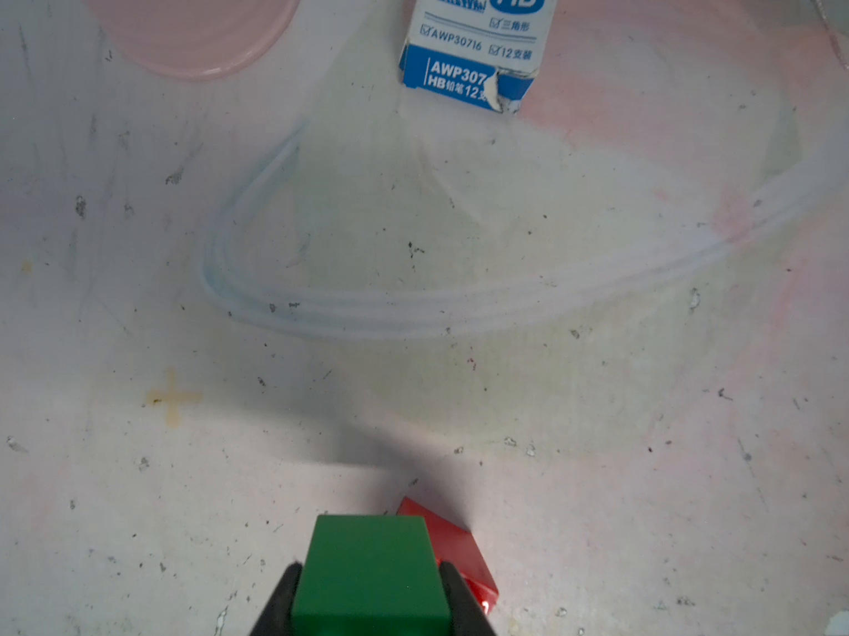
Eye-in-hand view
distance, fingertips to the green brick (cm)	2.9
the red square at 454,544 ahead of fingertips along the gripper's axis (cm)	3.4
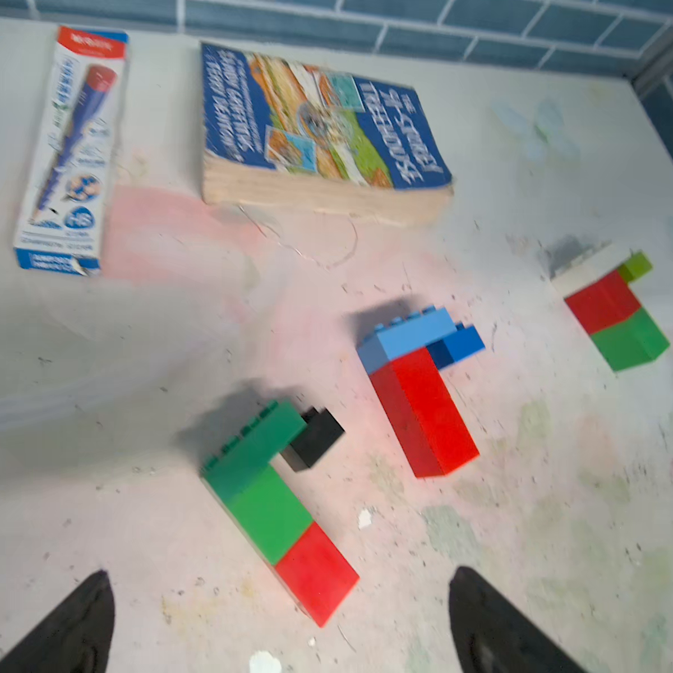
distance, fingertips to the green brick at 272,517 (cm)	11.6
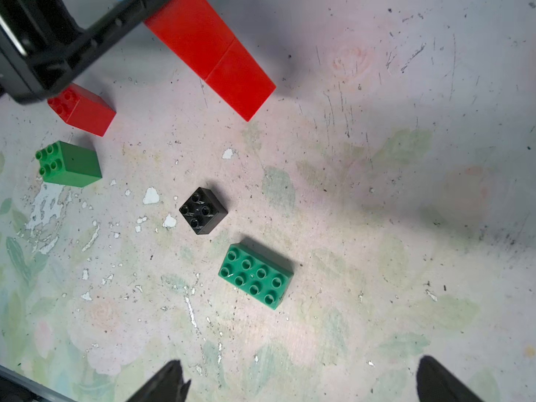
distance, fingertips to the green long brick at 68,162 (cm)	31.5
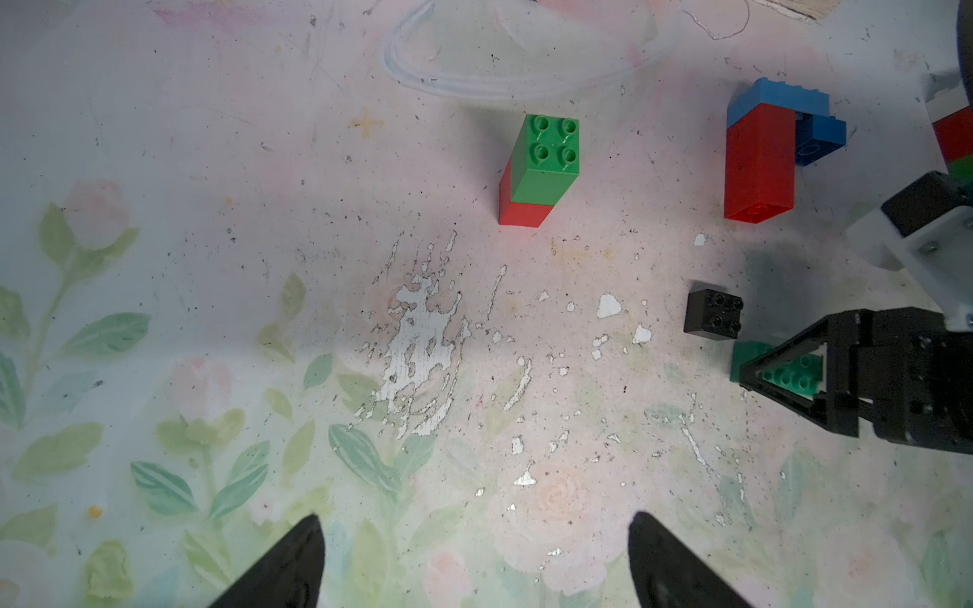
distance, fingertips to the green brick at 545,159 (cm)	17.1
